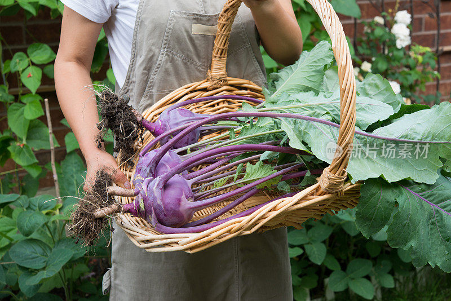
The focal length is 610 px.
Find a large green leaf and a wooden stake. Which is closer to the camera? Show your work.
Large green leaf: pixel (330, 107), depth ≈ 148.4 cm
Wooden stake: pixel (52, 152), depth ≈ 209.1 cm
Compare the depths: 148.4 < 209.1
Closer to the camera: large green leaf
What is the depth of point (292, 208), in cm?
130.2
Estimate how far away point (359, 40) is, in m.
3.052
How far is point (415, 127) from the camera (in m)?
1.393
